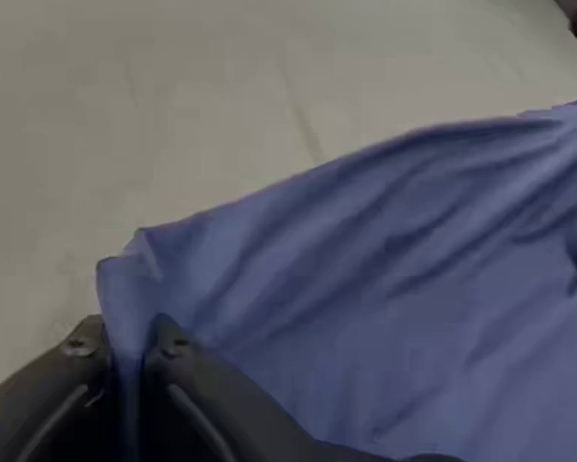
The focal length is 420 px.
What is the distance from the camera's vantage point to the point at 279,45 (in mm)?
419

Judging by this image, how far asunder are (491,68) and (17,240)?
0.617 metres

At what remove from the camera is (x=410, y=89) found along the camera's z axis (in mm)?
450

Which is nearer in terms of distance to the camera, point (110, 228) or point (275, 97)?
point (110, 228)

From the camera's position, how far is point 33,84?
0.289 m

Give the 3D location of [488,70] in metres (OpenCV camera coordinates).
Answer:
(0.298, -0.199, 0.550)

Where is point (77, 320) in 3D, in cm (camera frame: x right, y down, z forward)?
(-11.4, 5.5, 21.8)

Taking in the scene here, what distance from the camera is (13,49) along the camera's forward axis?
302 mm

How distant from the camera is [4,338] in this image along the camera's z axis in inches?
7.69

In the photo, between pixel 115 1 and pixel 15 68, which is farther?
pixel 115 1

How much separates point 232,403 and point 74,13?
1.401 feet

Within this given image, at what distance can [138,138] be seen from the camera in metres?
0.297

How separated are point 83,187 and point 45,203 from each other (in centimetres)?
2.8

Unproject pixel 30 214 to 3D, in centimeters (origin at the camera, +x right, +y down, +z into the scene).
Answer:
(-16.3, -0.5, 23.6)

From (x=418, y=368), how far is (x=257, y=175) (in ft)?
0.573

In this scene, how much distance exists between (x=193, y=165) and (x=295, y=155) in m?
0.085

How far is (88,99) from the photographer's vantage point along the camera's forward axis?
30.1 cm

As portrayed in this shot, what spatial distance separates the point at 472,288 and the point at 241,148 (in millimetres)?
200

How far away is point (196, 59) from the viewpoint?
368 millimetres

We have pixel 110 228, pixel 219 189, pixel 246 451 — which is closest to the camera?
pixel 246 451

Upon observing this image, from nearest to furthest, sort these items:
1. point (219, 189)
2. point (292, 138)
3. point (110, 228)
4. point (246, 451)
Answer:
point (246, 451)
point (110, 228)
point (219, 189)
point (292, 138)

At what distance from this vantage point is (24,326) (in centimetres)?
20.4

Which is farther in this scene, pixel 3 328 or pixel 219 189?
pixel 219 189
